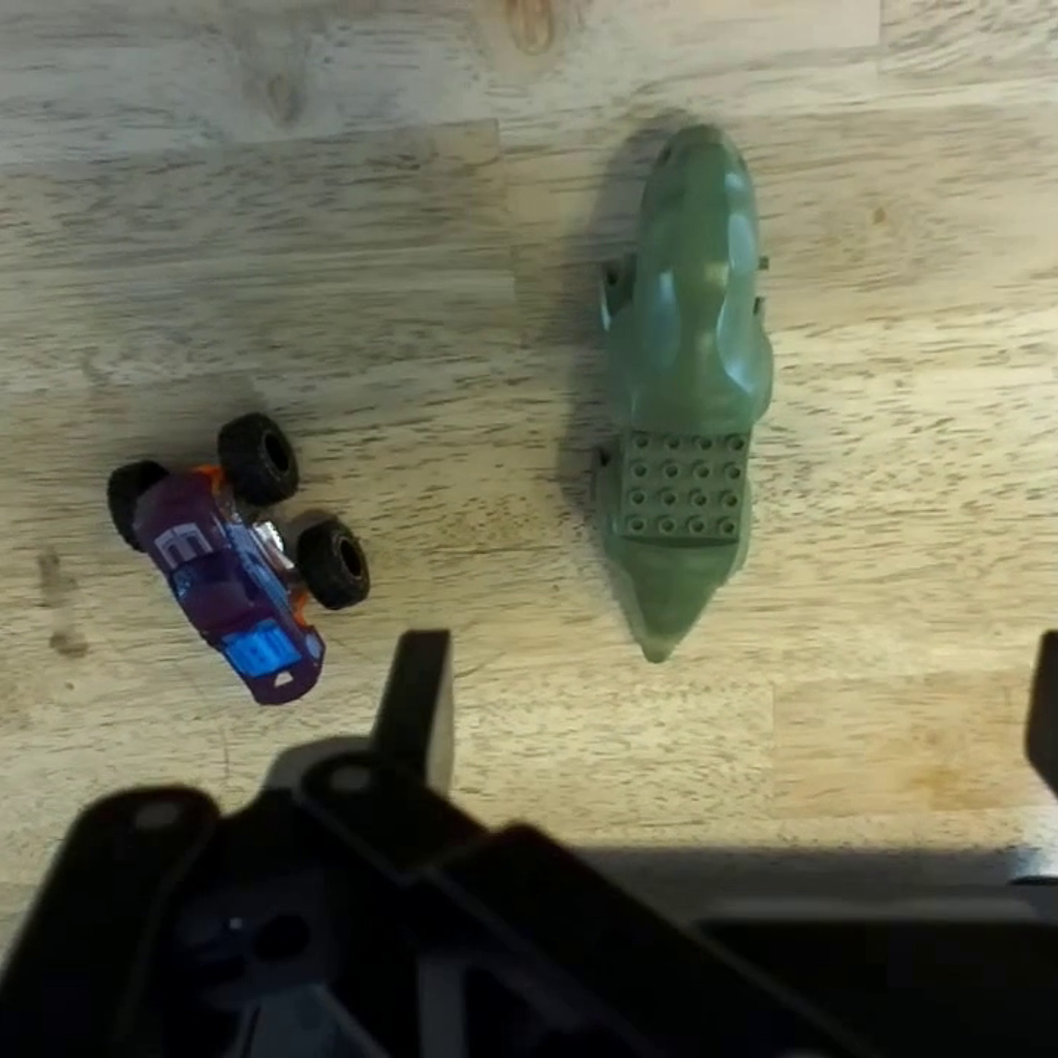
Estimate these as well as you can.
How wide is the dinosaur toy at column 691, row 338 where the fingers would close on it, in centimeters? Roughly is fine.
4 cm

